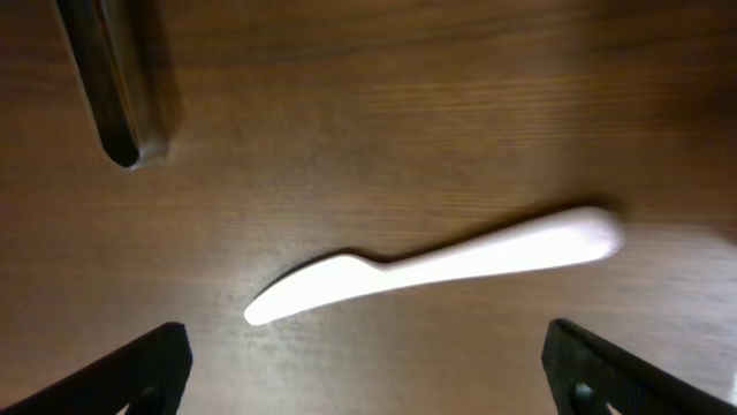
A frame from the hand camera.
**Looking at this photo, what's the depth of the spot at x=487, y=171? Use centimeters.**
Around 14.8cm

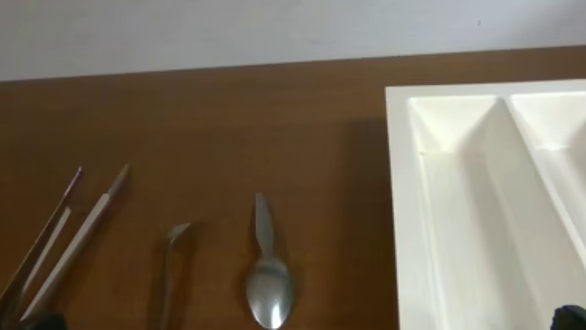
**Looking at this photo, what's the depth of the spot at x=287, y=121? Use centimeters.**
Around 48.7cm

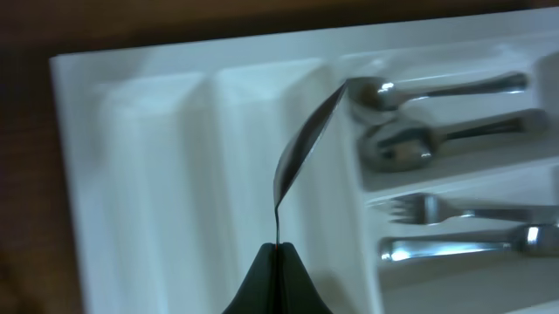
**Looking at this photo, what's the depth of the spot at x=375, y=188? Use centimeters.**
Around 20.1cm

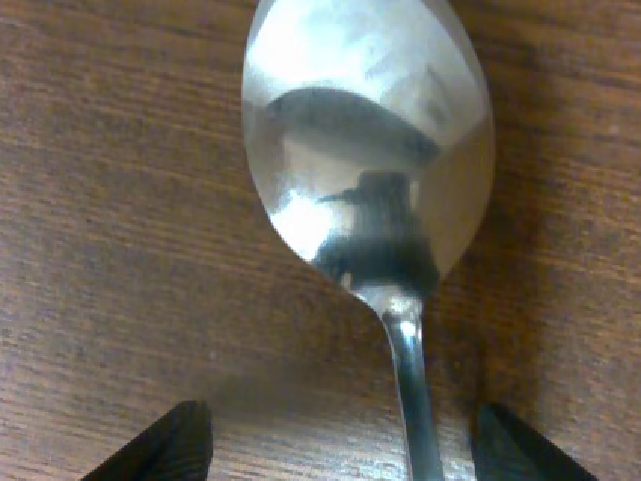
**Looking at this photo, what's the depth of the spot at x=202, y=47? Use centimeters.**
Around 9.5cm

